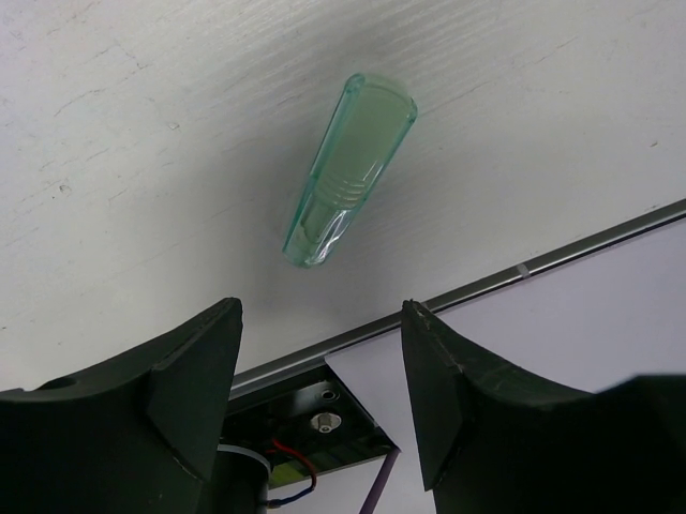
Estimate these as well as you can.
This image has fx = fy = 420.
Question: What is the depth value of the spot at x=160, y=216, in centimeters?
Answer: 17.7 centimetres

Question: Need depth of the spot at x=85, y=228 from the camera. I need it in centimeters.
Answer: 17.8 centimetres

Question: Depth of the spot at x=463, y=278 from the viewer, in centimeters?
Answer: 21.1 centimetres

